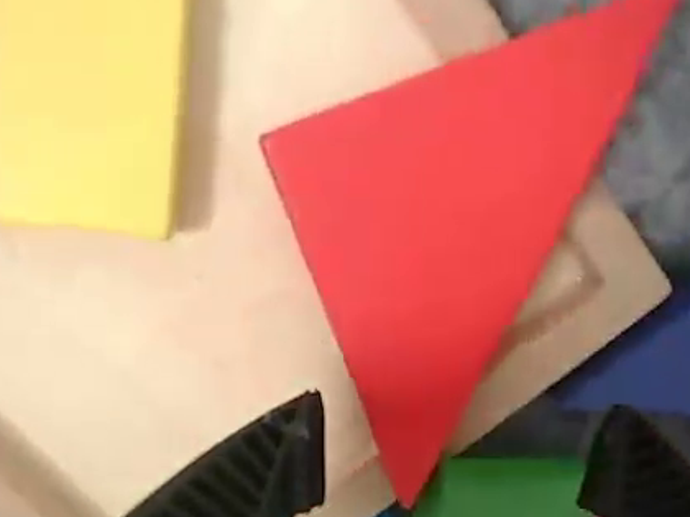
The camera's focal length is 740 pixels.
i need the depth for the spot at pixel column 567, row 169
13 centimeters
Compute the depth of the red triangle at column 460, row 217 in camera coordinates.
13 centimeters
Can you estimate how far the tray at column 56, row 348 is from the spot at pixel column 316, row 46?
7 centimeters
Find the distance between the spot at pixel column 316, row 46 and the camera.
13 centimeters
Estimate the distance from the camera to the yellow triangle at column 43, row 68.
12 centimeters
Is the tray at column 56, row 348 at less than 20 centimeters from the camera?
yep
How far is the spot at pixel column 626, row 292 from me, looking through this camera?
14 centimeters
